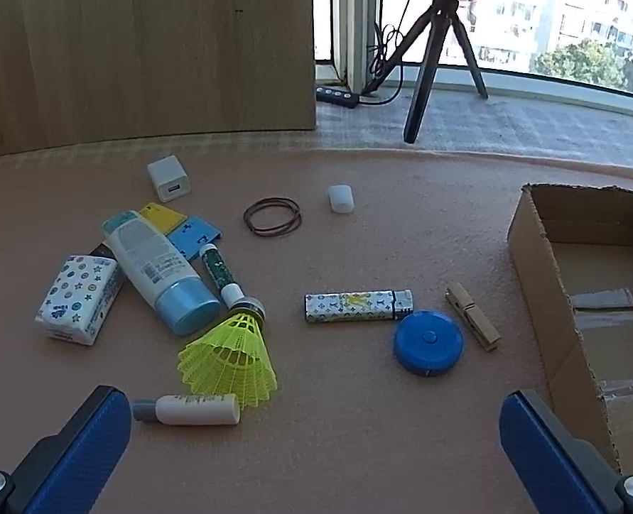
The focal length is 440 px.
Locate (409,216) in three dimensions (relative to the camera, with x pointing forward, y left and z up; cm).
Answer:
(40.6, -8.7, 3.8)

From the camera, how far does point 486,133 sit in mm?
520

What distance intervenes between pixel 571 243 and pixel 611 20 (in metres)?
0.463

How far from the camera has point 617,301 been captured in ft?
1.054

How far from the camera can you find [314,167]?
0.463 meters

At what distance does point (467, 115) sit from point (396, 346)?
1.272ft

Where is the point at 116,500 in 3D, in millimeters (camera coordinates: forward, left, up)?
(231, 130, -158)

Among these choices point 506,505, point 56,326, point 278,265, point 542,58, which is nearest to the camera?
point 506,505

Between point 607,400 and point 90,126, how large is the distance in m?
0.645

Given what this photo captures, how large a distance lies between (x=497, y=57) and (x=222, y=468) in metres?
0.664

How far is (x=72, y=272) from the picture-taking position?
330mm

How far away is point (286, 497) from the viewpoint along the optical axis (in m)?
0.239

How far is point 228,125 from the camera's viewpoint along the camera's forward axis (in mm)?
520

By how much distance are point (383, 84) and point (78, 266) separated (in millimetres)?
476

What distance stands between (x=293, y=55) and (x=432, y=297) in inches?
12.37

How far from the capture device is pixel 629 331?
0.300 meters

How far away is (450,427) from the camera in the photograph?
0.873 feet

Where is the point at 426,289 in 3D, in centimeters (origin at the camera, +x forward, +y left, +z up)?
(34.7, -8.9, -2.6)

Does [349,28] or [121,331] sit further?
[349,28]

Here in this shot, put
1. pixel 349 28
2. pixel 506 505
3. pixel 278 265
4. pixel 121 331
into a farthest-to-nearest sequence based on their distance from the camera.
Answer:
pixel 349 28
pixel 278 265
pixel 121 331
pixel 506 505

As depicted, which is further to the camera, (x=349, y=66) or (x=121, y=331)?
(x=349, y=66)

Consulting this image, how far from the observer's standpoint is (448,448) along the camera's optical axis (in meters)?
0.256

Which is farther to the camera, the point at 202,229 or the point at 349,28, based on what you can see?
the point at 349,28
